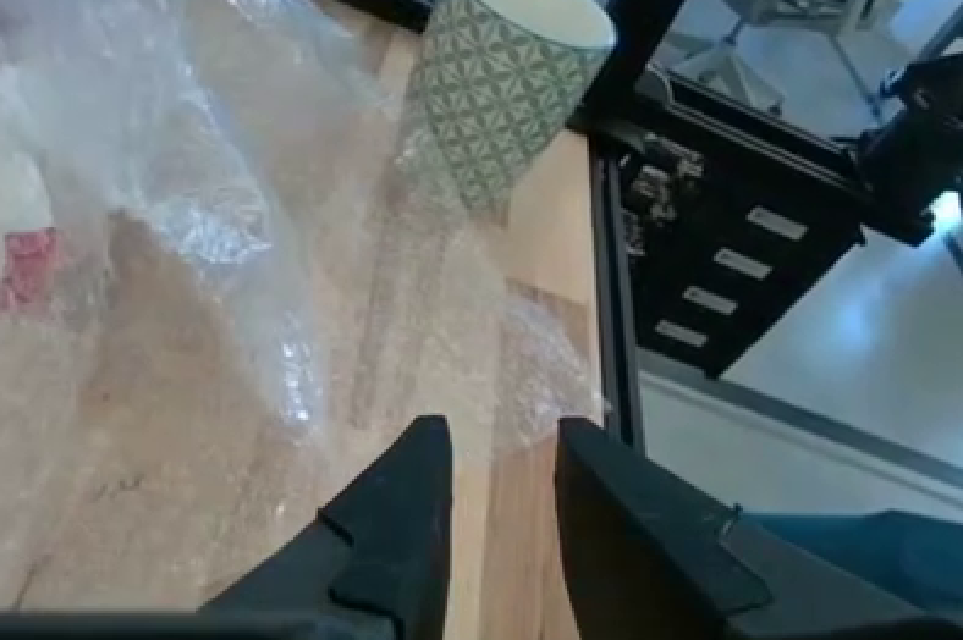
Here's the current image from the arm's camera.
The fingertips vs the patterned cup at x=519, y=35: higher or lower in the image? Lower
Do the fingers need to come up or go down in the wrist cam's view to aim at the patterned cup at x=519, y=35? up
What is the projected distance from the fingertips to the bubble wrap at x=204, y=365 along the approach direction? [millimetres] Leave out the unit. 170
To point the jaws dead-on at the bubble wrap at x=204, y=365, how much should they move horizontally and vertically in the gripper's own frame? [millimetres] left: 96, down: 58
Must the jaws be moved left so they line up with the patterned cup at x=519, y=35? No
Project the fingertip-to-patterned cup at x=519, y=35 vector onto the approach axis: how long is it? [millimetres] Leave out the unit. 258
